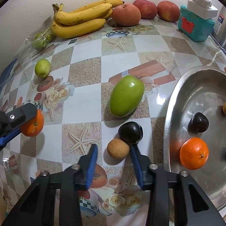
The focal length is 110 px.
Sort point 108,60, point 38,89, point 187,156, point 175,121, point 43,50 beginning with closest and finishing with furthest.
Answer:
point 187,156
point 175,121
point 108,60
point 38,89
point 43,50

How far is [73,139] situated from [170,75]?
0.183 meters

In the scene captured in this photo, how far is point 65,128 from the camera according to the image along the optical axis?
15.5 centimetres

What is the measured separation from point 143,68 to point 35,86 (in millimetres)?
241

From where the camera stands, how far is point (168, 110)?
4.07 inches

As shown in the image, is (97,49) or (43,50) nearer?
(97,49)

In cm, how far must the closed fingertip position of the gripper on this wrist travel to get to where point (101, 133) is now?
2.9

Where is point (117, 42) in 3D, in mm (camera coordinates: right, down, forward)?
(10, -146, 186)

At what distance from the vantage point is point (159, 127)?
0.430ft

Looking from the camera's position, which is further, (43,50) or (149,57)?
(43,50)

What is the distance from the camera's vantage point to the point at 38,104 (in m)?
0.181

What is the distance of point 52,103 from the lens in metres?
0.173

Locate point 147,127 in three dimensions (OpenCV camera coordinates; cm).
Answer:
(4.6, 1.8, 13.4)

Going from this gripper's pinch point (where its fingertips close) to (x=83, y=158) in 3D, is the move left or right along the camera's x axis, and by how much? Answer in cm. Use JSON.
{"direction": "left", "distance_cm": 2.8}

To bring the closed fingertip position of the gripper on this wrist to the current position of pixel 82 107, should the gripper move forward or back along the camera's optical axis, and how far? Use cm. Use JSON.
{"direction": "forward", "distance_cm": 3.2}

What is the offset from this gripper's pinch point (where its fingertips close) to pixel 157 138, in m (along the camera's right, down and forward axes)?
(0.057, -0.012, 0.001)

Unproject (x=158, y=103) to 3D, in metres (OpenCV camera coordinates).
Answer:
(0.064, -0.014, 0.140)

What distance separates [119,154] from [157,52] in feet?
0.603

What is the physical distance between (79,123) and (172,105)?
5.03 inches

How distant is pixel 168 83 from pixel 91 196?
0.203 meters

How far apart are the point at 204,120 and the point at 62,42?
365 mm

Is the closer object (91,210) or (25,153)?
(91,210)

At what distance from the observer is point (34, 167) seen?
5.73 inches

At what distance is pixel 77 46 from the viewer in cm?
20.6

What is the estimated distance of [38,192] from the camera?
0.043 metres

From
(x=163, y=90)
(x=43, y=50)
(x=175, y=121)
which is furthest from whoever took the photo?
(x=43, y=50)

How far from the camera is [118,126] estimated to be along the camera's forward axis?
14.2 centimetres
